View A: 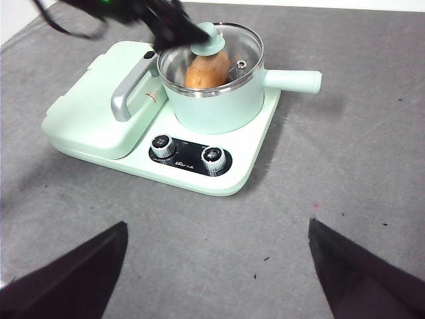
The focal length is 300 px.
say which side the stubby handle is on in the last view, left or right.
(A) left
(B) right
B
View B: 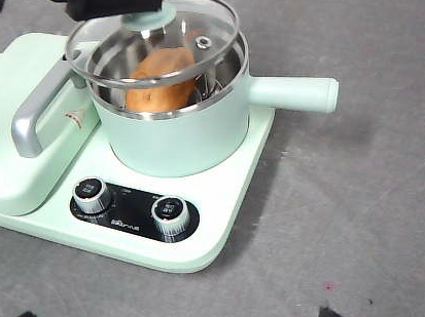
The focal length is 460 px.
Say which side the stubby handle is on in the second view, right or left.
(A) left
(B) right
B
